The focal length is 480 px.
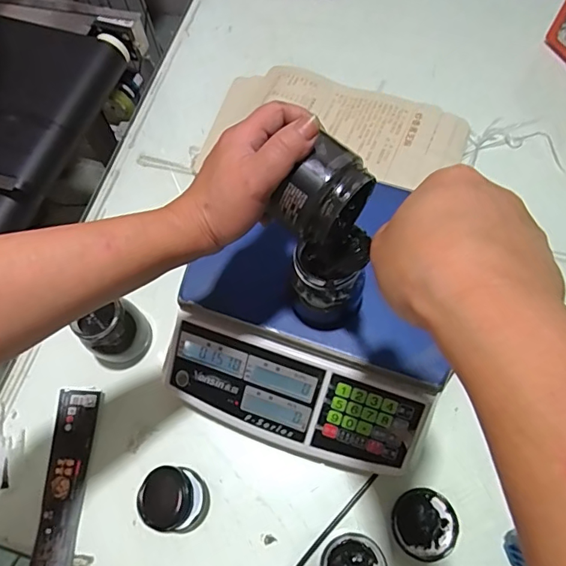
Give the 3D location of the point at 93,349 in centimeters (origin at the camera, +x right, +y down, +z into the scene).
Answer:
(-20.6, 7.2, 52.5)

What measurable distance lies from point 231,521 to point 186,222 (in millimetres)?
349

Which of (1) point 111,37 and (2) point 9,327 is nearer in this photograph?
(2) point 9,327

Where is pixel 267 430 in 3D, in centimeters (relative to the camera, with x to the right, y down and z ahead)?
(-1.6, 15.1, 49.2)

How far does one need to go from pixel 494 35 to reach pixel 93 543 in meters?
0.866

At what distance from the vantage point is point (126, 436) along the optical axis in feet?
1.739

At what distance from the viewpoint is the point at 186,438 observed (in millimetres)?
532

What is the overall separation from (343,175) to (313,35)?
563 mm

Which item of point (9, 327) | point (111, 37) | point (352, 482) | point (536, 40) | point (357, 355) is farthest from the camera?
point (536, 40)

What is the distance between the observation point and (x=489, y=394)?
0.448 ft

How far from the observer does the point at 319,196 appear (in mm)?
297

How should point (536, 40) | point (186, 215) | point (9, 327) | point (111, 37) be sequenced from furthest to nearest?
point (536, 40) → point (111, 37) → point (186, 215) → point (9, 327)

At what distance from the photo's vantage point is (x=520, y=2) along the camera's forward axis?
0.745m

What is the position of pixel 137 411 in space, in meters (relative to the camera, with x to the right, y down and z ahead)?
(-0.163, 0.144, 0.540)

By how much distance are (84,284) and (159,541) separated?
34.6cm

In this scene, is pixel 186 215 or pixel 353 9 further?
pixel 353 9

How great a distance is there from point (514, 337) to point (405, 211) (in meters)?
0.077

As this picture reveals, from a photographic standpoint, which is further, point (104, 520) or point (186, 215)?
point (104, 520)

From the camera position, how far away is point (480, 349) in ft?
0.470

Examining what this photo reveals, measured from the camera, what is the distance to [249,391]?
1.582 feet

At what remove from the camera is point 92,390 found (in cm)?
54.9

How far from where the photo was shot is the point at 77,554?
490 millimetres

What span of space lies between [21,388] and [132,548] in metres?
0.219
